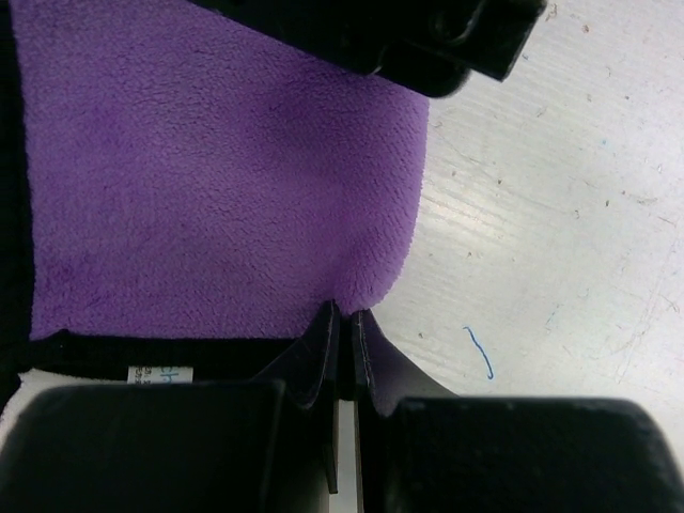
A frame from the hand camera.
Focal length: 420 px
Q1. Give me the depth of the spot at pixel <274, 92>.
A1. Around 146 millimeters.

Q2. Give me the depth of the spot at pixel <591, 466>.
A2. Around 30 millimeters.

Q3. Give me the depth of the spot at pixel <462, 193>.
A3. Around 161 millimeters.

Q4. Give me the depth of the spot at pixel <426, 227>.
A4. Around 161 millimeters.

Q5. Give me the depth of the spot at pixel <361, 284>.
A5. Around 152 millimeters.

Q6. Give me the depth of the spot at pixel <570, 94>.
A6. Around 163 millimeters.

